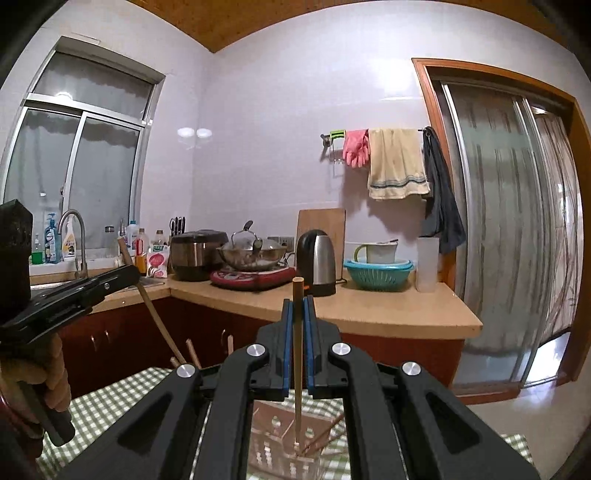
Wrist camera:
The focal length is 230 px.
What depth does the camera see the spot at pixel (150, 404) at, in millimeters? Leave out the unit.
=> 46
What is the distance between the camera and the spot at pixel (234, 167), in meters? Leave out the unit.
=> 1.42
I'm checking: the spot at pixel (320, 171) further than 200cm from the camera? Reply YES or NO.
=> NO
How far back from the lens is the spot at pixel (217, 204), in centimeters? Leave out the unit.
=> 149
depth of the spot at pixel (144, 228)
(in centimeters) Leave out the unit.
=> 124
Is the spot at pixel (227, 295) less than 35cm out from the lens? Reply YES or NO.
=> NO
